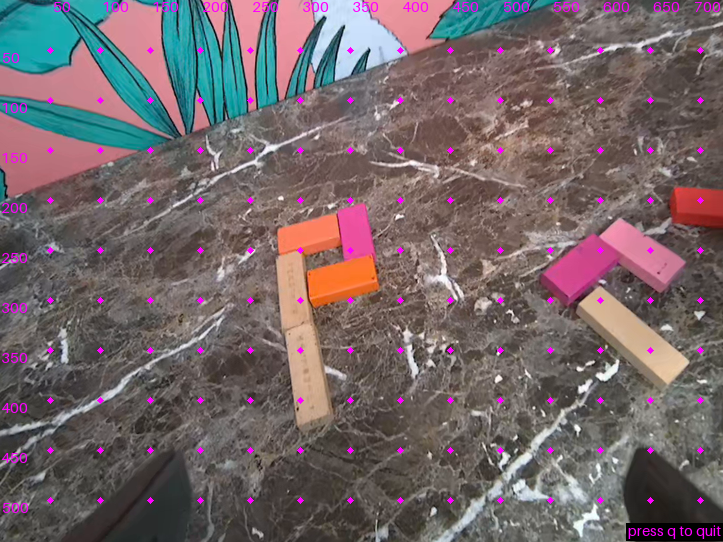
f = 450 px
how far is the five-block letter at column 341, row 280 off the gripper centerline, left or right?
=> left by 5.3 centimetres
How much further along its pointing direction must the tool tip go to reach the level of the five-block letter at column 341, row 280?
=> 26.3 centimetres
